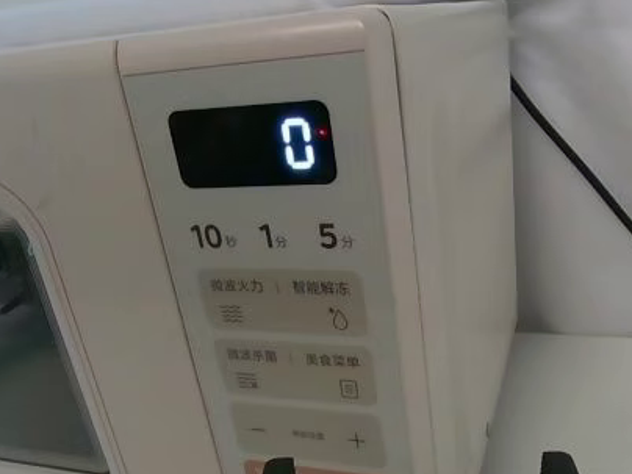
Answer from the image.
Is pixel <36, 432> at less than 20 centimetres from the camera? Yes or no?
no
How far is pixel <463, 390> from me, looking through this camera, in cm?
27.9 centimetres
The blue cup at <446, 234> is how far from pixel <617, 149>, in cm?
The camera can't see the blue cup from here.
At which pixel can you see a display, and how far away, in cm?
<252, 146>, 18.8 centimetres
